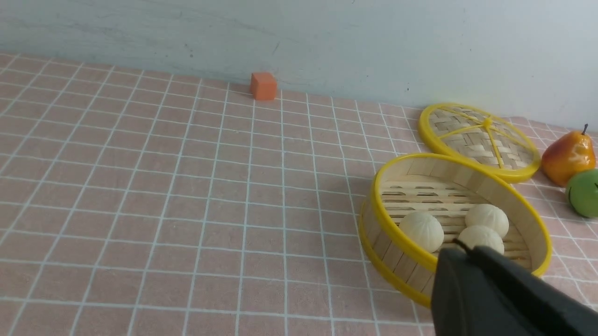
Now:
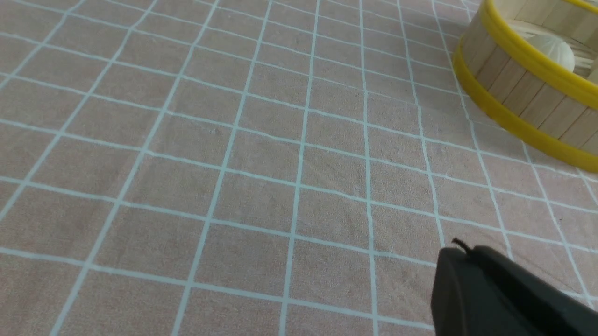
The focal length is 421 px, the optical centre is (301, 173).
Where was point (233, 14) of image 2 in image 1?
[177, 223]
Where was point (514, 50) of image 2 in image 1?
[392, 236]
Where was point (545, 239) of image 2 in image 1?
out of view
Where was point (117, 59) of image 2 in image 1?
[85, 303]
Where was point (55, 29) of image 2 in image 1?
[35, 283]
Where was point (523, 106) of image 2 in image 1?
[406, 277]
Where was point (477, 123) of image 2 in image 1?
[376, 290]
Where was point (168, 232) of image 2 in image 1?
out of view
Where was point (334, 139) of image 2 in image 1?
out of view
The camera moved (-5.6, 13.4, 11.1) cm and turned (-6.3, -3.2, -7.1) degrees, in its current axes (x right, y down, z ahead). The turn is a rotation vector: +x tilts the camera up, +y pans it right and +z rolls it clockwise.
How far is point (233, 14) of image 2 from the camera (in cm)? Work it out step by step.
Match in image 1: (177, 223)
Lens distortion: small
With the camera's turn undone = (177, 223) rotated by (6.3, 3.2, 7.1) degrees = (200, 162)
Shift in y = 162 − 14 = 148 px
Pixels from centre = 162 − 173 = -11 px
Depth = (focal length × move down − pixels from centre × move ahead) ÷ shift = (421 × 13.4 − (-11) × 11.1) ÷ 148 = (5641.4 − (-122.1)) ÷ 148 = 5763.5 ÷ 148 = 38.9 cm
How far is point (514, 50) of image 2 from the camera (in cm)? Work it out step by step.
Match in image 1: (392, 236)
Lens distortion: small
With the camera's turn undone = (392, 236) rotated by (6.3, 3.2, 7.1) degrees = (410, 202)
Shift in y = 202 − 50 = 152 px
Pixels from centre = 202 − 173 = 29 px
Depth = (focal length × move down − pixels from centre × move ahead) ÷ shift = (421 × 13.4 − 29 × 11.1) ÷ 152 = (5641.4 − 321.9) ÷ 152 = 5319.5 ÷ 152 = 35.0 cm
